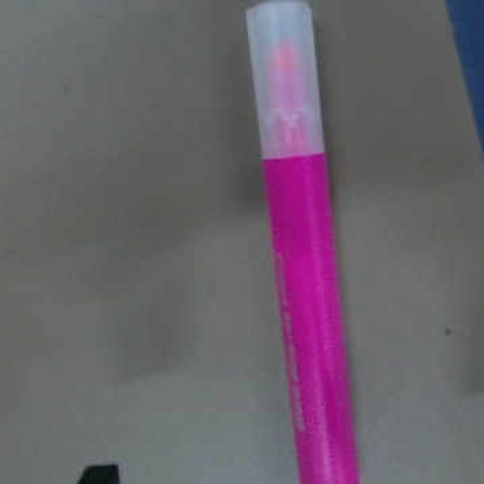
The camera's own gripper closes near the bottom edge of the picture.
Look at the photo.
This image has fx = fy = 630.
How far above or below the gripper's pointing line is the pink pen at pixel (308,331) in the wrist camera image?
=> Move 3.8 cm up.
